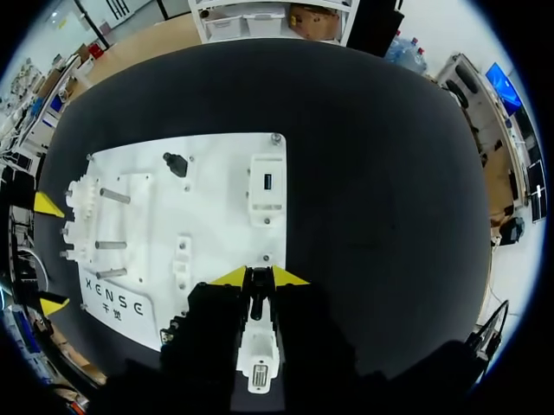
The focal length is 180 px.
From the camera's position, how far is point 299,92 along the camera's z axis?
0.187 meters

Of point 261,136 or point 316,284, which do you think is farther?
point 261,136

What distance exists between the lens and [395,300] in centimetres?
13.8

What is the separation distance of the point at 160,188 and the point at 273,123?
13.4 cm

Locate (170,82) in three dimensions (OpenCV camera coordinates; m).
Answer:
(-0.143, -0.179, 0.201)

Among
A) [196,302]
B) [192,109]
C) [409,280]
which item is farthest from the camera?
[192,109]

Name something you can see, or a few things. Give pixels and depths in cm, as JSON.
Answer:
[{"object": "white socket block", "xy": [260, 355], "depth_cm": 12.4}, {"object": "small black plug", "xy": [259, 290], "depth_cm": 9.5}, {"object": "blue port", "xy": [267, 185], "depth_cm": 13.8}]

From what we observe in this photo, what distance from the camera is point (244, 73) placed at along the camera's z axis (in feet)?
0.646

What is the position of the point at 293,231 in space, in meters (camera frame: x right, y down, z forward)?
(0.022, 0.025, 0.156)

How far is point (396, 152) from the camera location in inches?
6.64

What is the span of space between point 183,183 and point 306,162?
0.394 feet

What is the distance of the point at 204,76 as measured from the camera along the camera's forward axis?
7.85 inches

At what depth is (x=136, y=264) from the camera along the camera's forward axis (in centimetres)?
14.8

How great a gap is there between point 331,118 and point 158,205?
0.203 m

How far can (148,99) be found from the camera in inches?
7.74

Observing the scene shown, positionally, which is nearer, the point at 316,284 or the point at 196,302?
the point at 196,302

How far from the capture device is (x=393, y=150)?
0.169 meters

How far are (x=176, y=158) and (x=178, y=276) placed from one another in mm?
105
